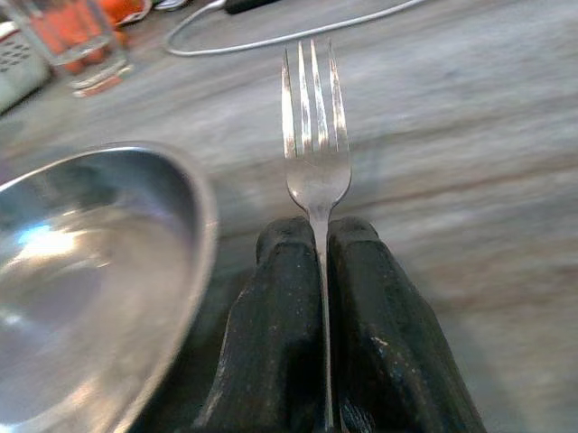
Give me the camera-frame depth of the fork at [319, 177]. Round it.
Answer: 13cm
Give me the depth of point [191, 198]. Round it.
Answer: 12cm
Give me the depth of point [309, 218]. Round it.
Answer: 12cm
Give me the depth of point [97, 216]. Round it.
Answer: 16cm
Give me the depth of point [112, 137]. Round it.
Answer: 23cm
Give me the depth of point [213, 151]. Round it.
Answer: 17cm
